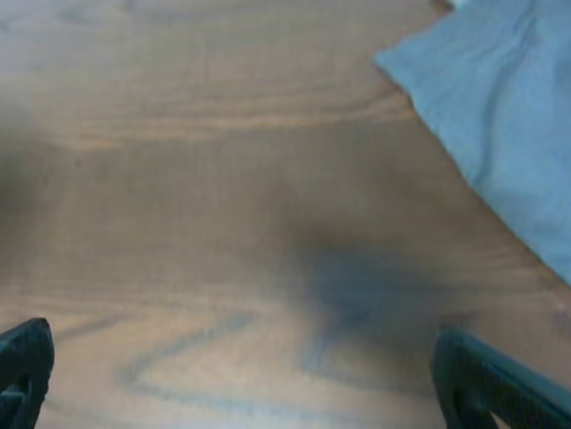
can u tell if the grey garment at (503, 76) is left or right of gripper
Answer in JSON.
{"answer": "right"}
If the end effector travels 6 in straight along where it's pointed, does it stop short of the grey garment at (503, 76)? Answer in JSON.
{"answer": true}
